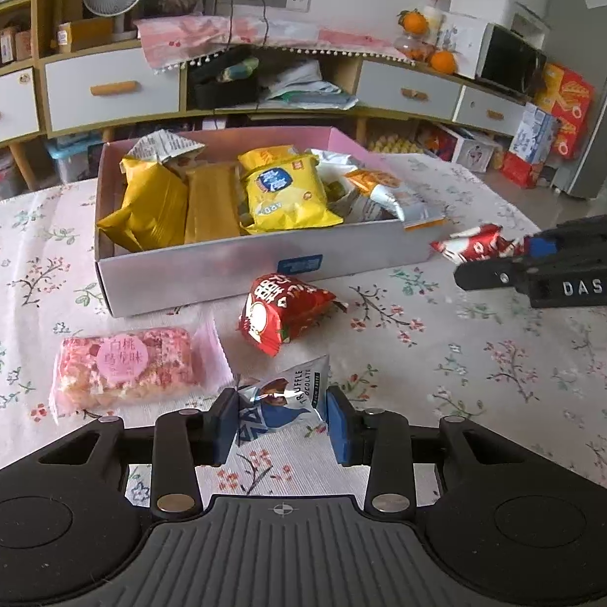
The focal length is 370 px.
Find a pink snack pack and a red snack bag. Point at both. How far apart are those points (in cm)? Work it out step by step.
Pink snack pack: pixel (159, 363), depth: about 17.5 cm
Red snack bag: pixel (282, 306), depth: about 18.9 cm
Difference across the image: about 6.8 cm
Depth difference = 18.9 - 17.5 = 1.4 cm
Total distance = sqrt(difference across the image^2 + depth difference^2) = sqrt(6.8^2 + 1.4^2) = 6.9 cm
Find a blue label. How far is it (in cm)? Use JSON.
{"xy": [306, 264], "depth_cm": 23.8}
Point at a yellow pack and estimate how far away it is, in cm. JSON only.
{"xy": [287, 197], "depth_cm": 22.6}
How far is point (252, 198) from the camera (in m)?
0.24
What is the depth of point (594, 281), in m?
0.12
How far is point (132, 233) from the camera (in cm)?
20.9
